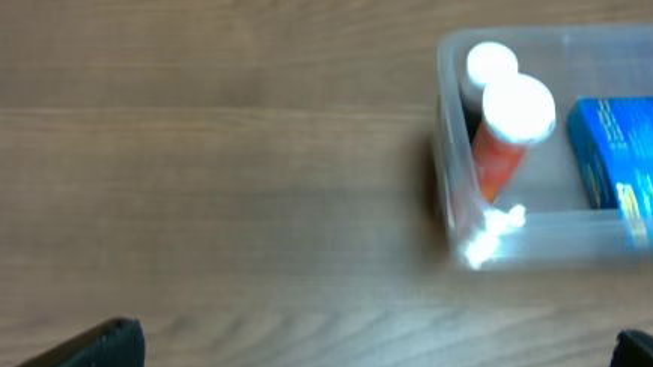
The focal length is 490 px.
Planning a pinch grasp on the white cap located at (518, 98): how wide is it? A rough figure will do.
That'd be about 33 millimeters.

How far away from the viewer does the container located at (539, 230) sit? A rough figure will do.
Looks like 249 millimeters.

